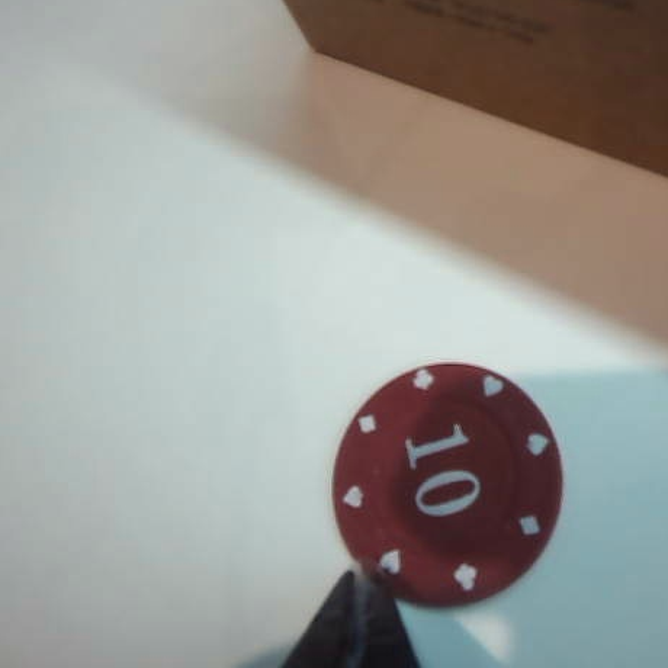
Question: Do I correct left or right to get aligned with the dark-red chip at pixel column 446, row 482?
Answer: Right

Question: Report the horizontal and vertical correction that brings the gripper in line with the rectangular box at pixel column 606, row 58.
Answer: 3.5 cm to the right and 6.3 cm up

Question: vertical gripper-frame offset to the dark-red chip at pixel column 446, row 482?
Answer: 0.2 cm up

